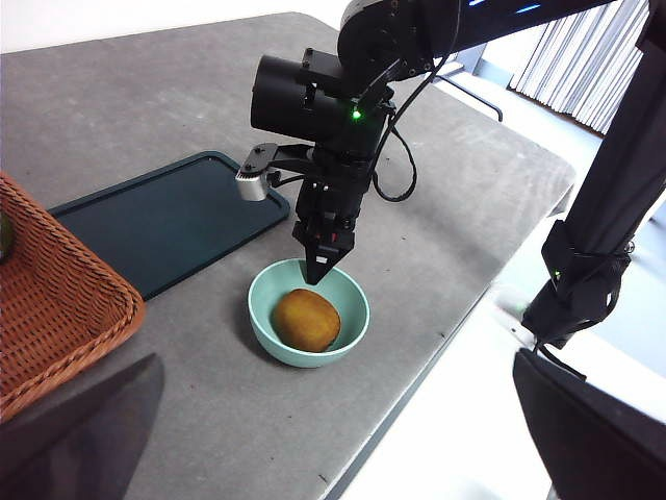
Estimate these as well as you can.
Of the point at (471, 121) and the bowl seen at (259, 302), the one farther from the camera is the point at (471, 121).
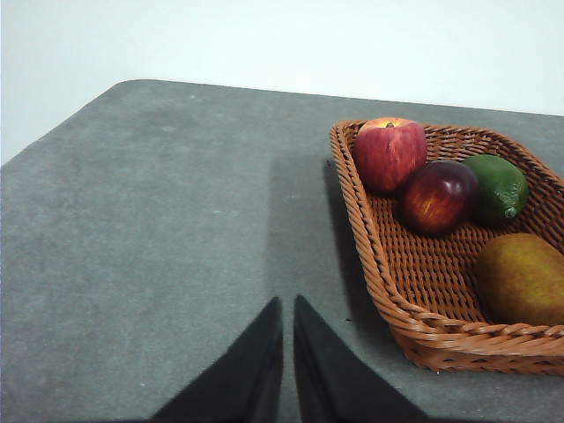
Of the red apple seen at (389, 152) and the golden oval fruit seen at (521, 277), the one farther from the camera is the red apple.
